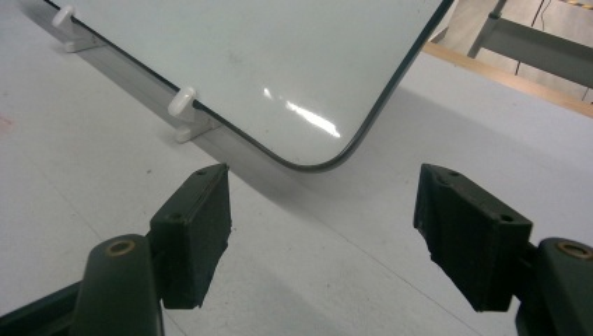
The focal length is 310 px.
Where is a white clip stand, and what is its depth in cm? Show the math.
Location: (200, 122)
Opposite edges: (179, 90), (199, 134)
Size in the image = sqrt((199 - 179)**2 + (134 - 90)**2) = 48 px
True size ~ 3.5 cm
Distance = focal length * true size / size in the image = 310 * 3.5 / 48 = 22.6 cm
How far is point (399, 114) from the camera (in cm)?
27.7
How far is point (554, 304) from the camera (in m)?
0.053
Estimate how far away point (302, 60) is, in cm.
18.4
